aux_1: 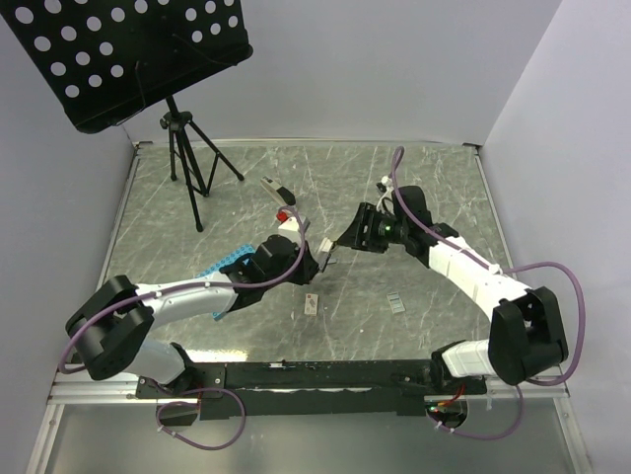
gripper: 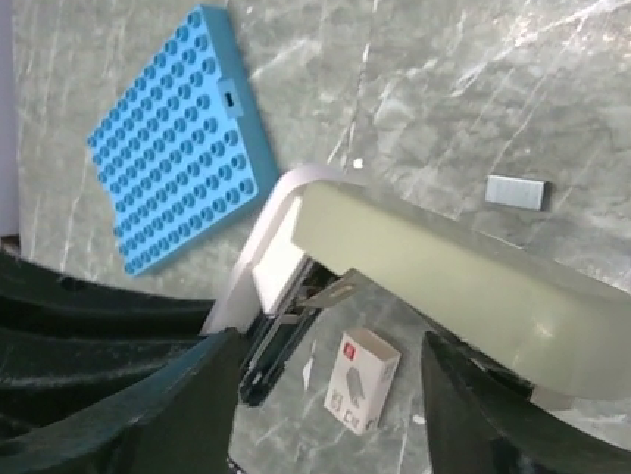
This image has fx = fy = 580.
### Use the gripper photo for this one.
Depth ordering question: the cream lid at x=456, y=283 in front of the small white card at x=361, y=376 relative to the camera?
Yes

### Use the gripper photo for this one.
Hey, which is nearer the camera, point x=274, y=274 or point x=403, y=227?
Point x=403, y=227

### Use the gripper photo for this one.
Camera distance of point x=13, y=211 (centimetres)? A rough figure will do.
75 centimeters

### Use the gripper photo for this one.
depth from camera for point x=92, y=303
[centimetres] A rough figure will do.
21 centimeters

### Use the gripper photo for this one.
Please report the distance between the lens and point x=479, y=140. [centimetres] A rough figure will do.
26 centimeters

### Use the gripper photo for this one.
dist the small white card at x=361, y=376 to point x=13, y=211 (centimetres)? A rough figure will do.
61 centimeters

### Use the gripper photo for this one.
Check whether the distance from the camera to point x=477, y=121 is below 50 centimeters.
Yes

